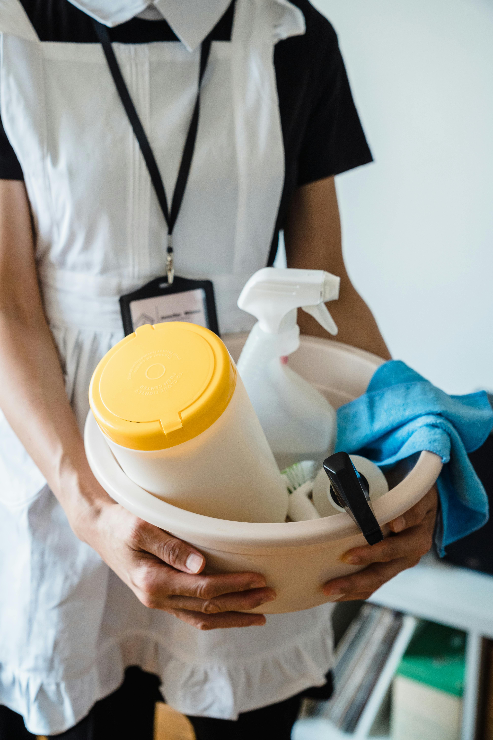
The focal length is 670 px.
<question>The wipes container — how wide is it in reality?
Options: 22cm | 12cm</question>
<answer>12cm</answer>
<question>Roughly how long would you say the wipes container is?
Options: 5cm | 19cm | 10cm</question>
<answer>19cm</answer>
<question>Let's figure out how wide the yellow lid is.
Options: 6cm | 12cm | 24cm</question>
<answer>12cm</answer>
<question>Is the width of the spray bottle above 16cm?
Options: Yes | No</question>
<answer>No</answer>
